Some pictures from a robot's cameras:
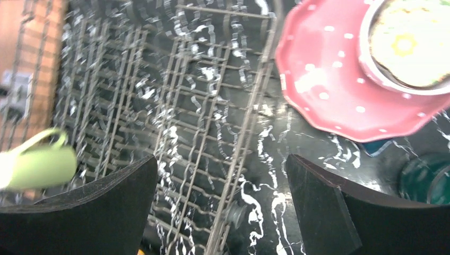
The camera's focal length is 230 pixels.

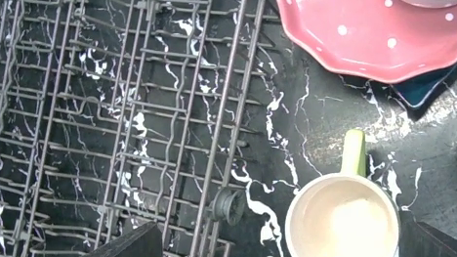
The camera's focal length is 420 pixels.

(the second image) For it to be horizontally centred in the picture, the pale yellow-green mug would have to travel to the left.
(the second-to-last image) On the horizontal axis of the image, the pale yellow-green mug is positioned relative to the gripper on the left.
